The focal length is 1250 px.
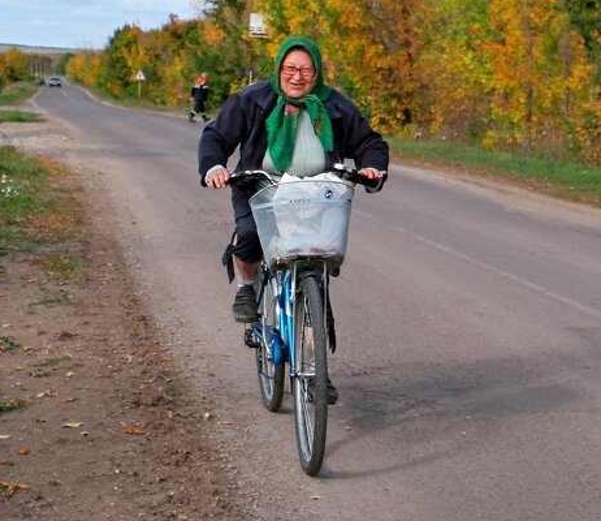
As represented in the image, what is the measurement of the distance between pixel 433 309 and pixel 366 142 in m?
3.66

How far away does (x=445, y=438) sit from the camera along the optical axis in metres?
6.64

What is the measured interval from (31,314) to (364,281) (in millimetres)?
3133

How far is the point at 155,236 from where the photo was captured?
14758 millimetres

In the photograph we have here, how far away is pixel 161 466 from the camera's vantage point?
620 cm

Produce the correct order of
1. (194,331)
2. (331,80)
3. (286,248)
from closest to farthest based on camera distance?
1. (286,248)
2. (194,331)
3. (331,80)

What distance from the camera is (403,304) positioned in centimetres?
1037

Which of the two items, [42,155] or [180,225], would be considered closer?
[180,225]

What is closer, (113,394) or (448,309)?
(113,394)

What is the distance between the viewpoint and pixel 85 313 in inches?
396

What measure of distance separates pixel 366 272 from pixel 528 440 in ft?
18.0

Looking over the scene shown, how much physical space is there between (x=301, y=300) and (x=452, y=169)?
1962 cm

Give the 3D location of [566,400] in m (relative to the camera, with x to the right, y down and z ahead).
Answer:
(1.57, 0.82, 7.35)

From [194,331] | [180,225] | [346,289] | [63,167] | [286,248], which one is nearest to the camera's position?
[286,248]

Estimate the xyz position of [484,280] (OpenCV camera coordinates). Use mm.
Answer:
(1708, 187, 11580)

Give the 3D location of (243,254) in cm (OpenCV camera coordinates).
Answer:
(-31, -3, 691)

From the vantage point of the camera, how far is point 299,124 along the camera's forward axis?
6469 mm

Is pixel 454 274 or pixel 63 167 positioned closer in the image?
pixel 454 274

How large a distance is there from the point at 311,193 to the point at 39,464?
191cm

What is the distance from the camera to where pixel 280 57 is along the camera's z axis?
6.41 meters

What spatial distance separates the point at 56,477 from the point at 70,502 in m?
0.36

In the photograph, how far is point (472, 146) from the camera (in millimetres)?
34609

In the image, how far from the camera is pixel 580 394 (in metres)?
7.49
